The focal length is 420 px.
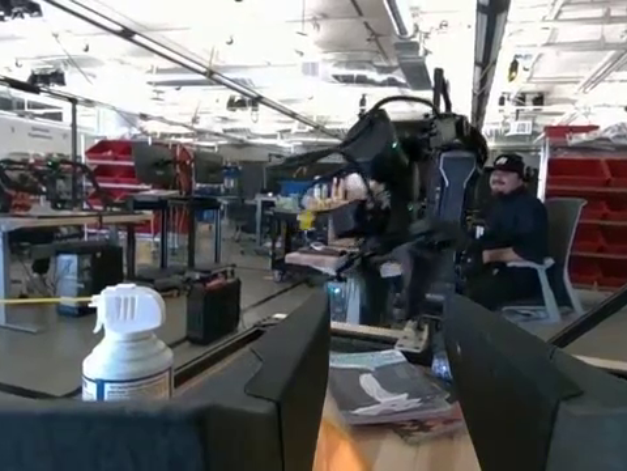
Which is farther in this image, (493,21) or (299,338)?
(493,21)

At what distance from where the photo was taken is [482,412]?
3.16 inches

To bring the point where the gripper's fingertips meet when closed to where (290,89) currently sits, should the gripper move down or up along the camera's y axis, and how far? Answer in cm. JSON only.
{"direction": "up", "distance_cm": 192.9}

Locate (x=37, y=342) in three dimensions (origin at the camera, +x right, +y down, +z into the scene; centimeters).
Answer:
(-205.6, 79.9, 332.9)

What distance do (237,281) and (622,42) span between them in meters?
4.42

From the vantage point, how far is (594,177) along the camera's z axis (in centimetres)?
409.0

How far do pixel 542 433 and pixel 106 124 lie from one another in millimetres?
6258

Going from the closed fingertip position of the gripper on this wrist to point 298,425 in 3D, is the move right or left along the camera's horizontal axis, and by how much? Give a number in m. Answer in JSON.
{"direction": "left", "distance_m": 0.022}

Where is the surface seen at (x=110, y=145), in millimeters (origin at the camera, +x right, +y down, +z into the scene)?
(-2367, -1049, 5182)

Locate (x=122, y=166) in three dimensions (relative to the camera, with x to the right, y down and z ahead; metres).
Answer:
(-2.178, -0.785, 5.056)

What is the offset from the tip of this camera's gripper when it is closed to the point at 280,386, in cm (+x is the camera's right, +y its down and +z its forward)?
(-2.5, 0.2, -4.7)

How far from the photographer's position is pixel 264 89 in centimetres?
563.6

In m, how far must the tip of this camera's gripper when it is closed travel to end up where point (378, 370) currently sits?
0.64

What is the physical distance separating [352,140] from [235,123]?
557.4 centimetres

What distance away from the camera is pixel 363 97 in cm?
550.1

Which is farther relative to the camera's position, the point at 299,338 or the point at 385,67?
the point at 385,67

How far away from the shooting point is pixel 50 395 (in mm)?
2485

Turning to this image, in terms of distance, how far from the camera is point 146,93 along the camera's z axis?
221.96 inches

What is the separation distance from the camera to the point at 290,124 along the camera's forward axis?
5784 mm

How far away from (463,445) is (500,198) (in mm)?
2212

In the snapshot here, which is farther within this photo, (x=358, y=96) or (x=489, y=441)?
(x=358, y=96)

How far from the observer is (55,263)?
4.14 metres

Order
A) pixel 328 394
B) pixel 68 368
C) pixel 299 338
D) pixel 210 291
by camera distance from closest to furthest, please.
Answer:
pixel 299 338
pixel 328 394
pixel 68 368
pixel 210 291

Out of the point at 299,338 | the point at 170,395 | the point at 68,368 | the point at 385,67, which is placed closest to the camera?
the point at 299,338

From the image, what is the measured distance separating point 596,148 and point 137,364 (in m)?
4.98

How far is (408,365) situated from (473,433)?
672 mm

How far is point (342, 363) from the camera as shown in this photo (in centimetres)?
74.3
